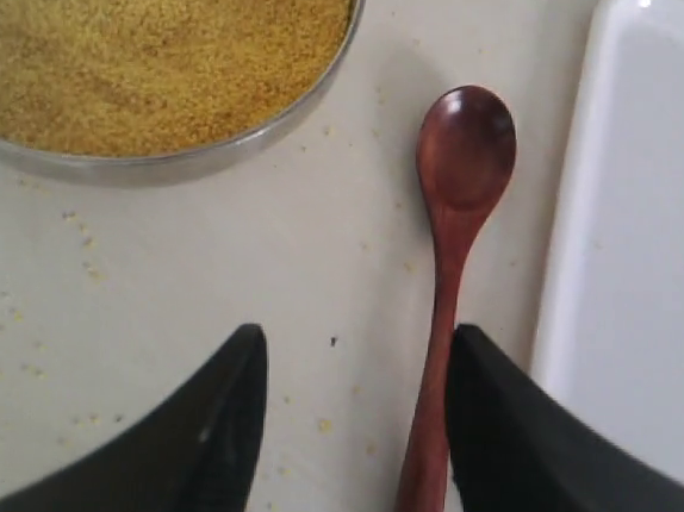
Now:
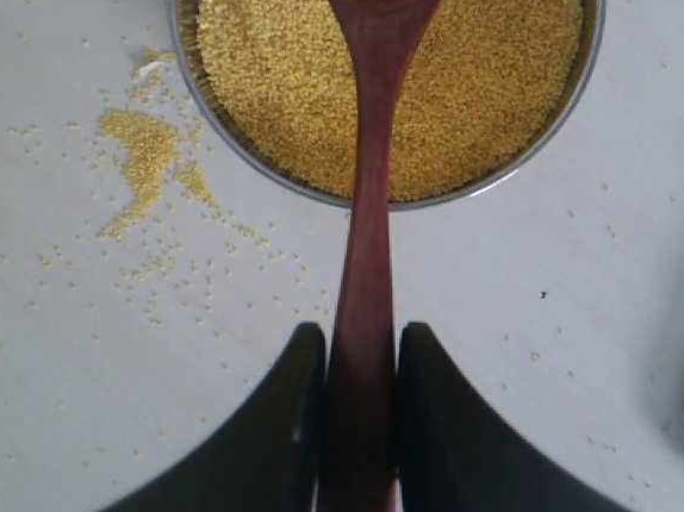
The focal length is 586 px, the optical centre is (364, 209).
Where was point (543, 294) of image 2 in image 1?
[333, 341]
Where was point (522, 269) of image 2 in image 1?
[309, 310]
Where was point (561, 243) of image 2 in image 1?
[355, 279]
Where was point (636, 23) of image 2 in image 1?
[424, 63]
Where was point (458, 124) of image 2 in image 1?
[210, 88]
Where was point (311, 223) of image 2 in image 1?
[36, 247]
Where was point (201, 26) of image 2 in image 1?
out of view
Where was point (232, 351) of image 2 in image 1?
out of view
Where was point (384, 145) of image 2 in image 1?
moved
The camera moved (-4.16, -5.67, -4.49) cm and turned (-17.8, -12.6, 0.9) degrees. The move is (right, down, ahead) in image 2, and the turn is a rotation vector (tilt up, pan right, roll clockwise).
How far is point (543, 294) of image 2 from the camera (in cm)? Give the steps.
Same point in image 1: (333, 341)
Lens distortion: small
Without the rotation = (333, 341) rotated by (17.8, 12.6, -0.9) degrees = (464, 156)
Parallax in y = 156 - 294 = -138 px
Pixels from centre = 156 - 209 = -53 px
Depth = (focal length * move down - pixels from centre * move ahead) / parallax = (586 * (-5.67) - (-53) * (-4.49)) / (-138) = (-3322.62 - 237.97) / (-138) = -3560.59 / (-138) = 25.8 cm
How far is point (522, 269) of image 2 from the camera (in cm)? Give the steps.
Same point in image 1: (309, 310)
Lens distortion: small
Without the rotation = (309, 310) rotated by (17.8, 12.6, -0.9) degrees = (440, 126)
Parallax in y = 126 - 269 = -143 px
Pixels from centre = 126 - 209 = -83 px
Depth = (focal length * move down - pixels from centre * move ahead) / parallax = (586 * (-5.67) - (-83) * (-4.49)) / (-143) = (-3322.62 - 372.67) / (-143) = -3695.29 / (-143) = 25.8 cm
